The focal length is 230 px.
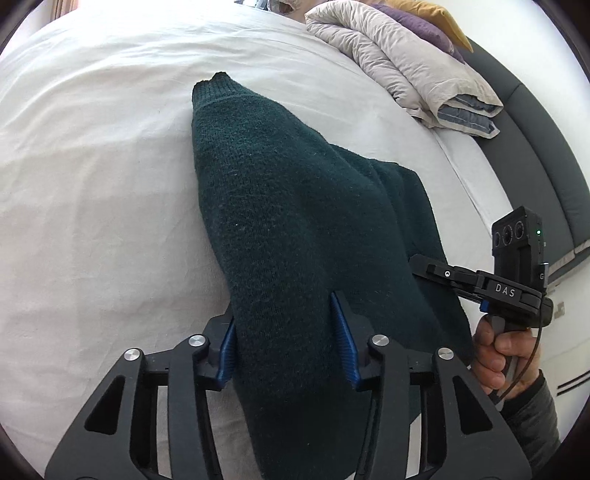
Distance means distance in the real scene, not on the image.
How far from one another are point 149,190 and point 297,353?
0.391 feet

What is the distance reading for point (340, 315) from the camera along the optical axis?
9.4cm

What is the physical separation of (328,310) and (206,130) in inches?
5.01

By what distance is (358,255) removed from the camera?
0.130 metres

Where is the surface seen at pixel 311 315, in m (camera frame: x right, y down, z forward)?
(0.010, 0.034, 0.095)

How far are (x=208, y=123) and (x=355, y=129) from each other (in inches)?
7.39

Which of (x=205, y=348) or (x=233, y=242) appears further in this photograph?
(x=233, y=242)

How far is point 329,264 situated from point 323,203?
36 mm

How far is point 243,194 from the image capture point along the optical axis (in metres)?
0.107

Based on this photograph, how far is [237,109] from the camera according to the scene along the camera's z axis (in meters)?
0.137

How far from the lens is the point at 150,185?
0.117 meters

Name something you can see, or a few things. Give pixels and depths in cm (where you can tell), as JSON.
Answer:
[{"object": "dark green sweater", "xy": [295, 236], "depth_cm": 10.6}, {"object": "white bed", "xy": [92, 185]}]

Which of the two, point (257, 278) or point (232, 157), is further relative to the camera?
point (232, 157)

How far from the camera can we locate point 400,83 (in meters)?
0.593

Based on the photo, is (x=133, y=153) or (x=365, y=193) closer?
(x=133, y=153)

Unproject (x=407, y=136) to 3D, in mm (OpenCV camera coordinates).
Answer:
(237, -202, 377)

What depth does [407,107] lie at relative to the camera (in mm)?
613

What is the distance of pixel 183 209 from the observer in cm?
12.3
